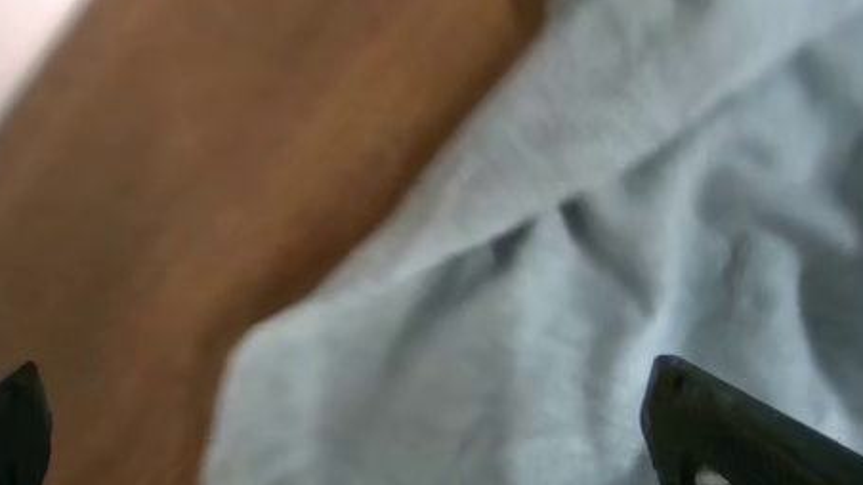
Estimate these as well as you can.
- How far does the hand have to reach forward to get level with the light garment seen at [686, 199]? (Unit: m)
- about 0.038 metres
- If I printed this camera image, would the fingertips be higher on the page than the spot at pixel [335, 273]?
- no
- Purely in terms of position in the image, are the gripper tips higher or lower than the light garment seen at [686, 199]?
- lower
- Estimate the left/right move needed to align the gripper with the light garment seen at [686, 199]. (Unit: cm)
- right by 6.8 centimetres
